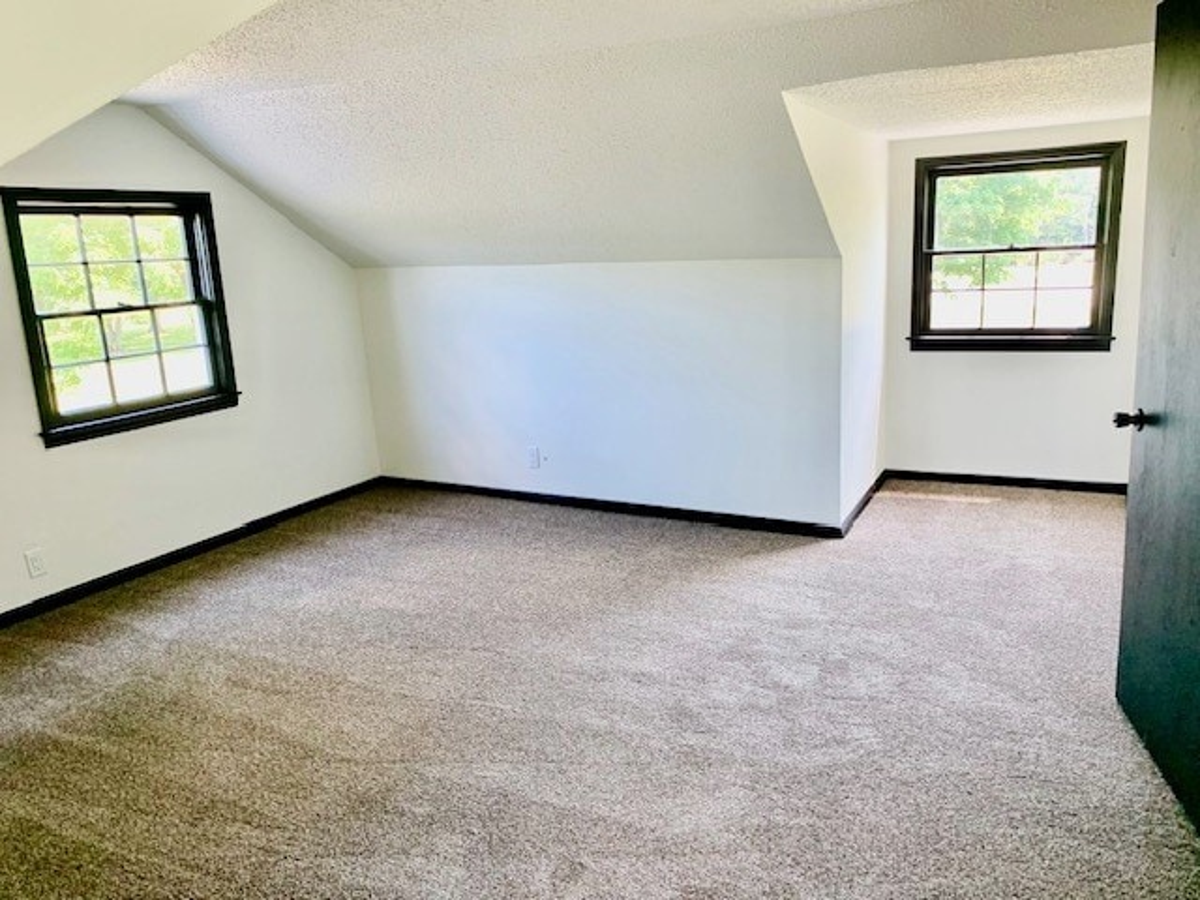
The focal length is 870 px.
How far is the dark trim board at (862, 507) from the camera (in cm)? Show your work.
Edges: (887, 470), (838, 536)
Physical span ≈ 45.9 cm
Apparent span = √((887 − 838)² + (536 − 470)²) = 82 px
Depth = focal length × physical span / apparent span = 870 × 45.9 / 82 = 487.0 cm
